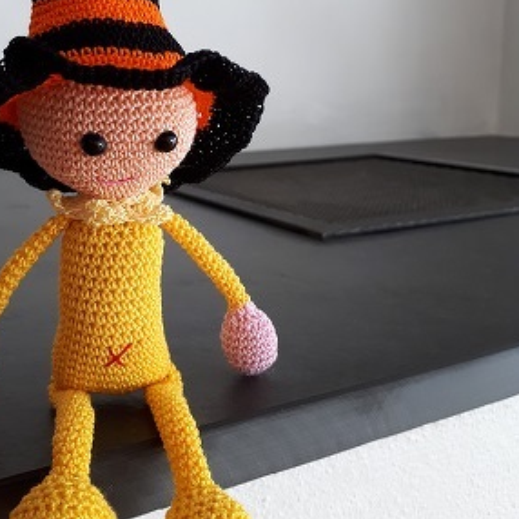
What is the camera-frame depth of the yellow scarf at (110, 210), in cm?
26.9
